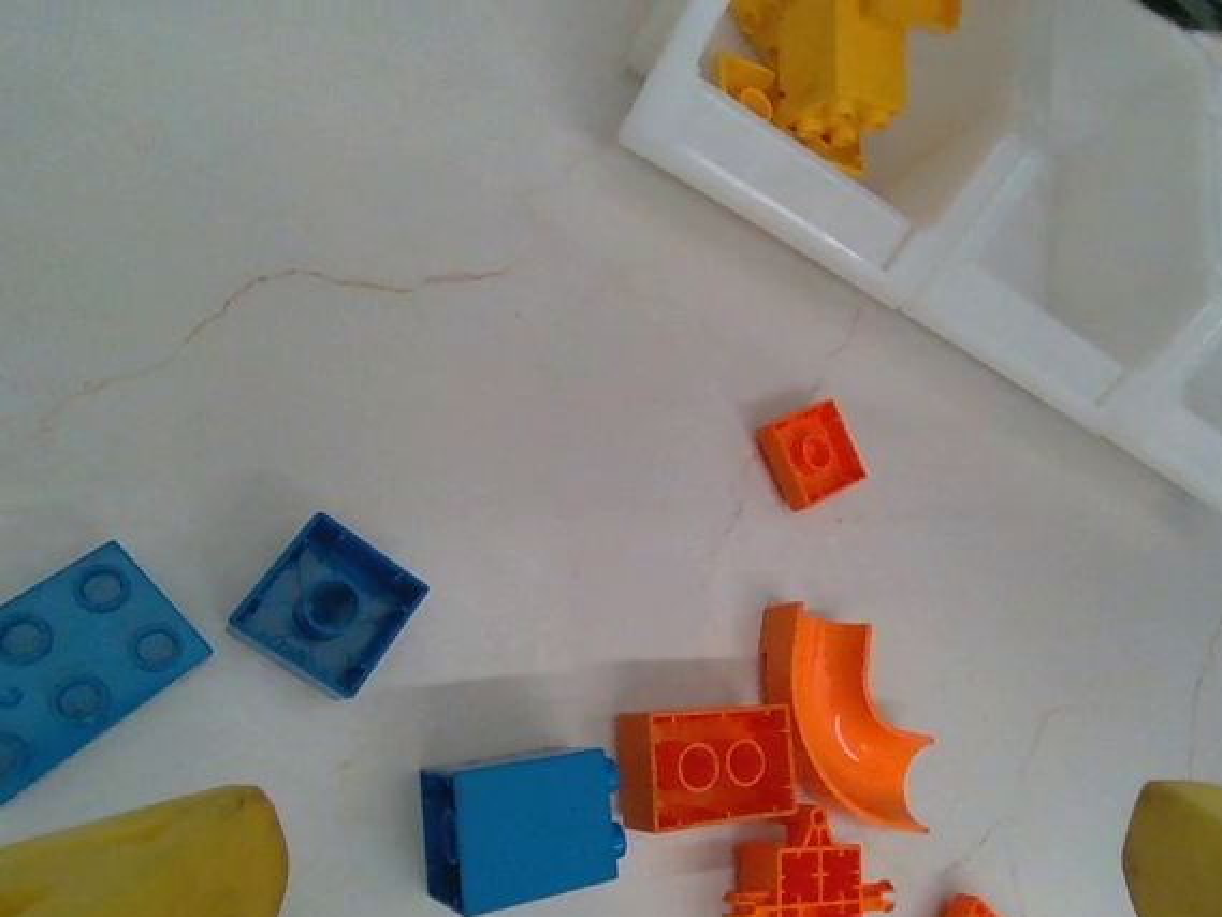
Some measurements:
Prompt: Reading across the image the way English is read, which one comes later, the small orange square located at (812, 454) or the blue brick located at (522, 830)?
Response: The small orange square.

Prompt: Moving leftward in the image from the blue brick located at (522, 830), is the gripper heading toward or away from the small orange square located at (812, 454)?
Response: Away from.

Prompt: First claim: the small orange square located at (812, 454) is nearer the camera than the blue brick located at (522, 830). Second claim: the blue brick located at (522, 830) is nearer the camera than the small orange square located at (812, 454). Which is true, the first claim or the second claim?
Response: The second claim.

Prompt: Which side of the frame should the arm head for if it wants to avoid the orange arch located at (847, 720): right or left?
Response: Left.

